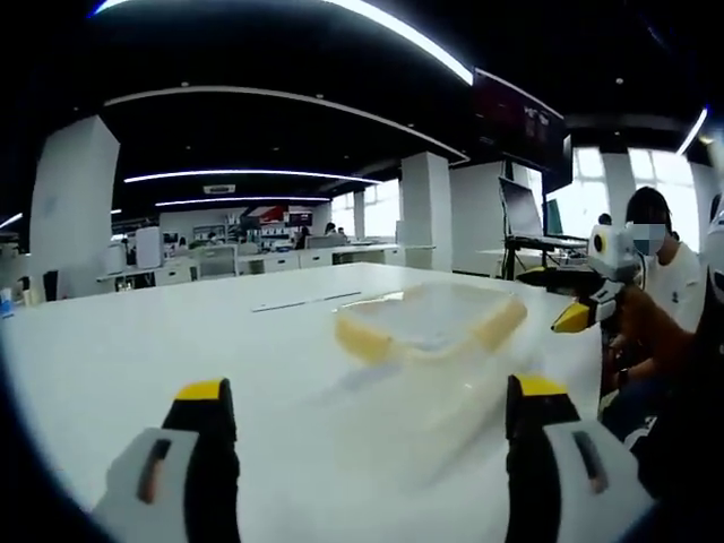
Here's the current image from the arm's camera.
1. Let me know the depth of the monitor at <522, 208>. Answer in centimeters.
Depth: 83.4 cm.
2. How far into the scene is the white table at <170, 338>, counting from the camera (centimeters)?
The camera is 29.7 cm from the white table at <170, 338>.
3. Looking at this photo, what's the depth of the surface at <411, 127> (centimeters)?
332.2 cm.
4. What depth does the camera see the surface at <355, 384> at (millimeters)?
The camera is 230 mm from the surface at <355, 384>.
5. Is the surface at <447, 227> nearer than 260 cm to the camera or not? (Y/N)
N
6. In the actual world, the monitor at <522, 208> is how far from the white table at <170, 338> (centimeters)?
I get 119.6 cm.
